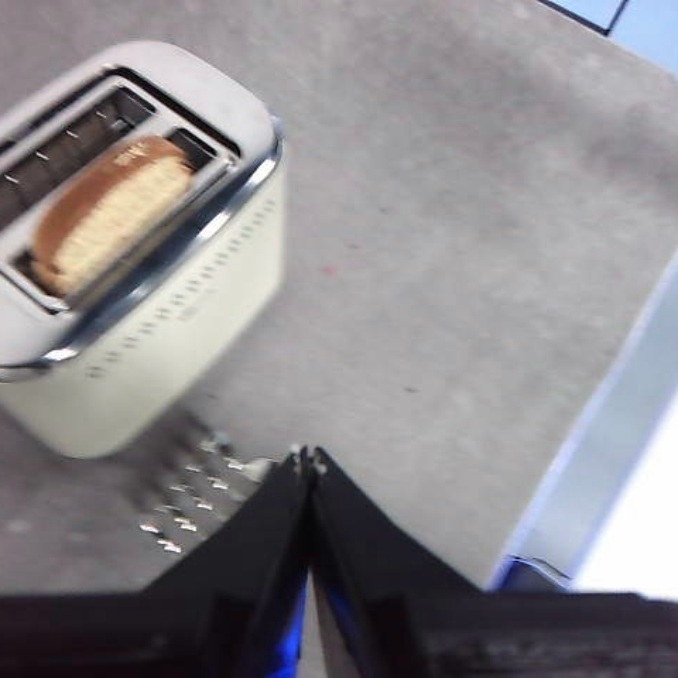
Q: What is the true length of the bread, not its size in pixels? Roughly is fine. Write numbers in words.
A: eleven centimetres
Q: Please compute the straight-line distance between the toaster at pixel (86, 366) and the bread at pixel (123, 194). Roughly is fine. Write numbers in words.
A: ten centimetres
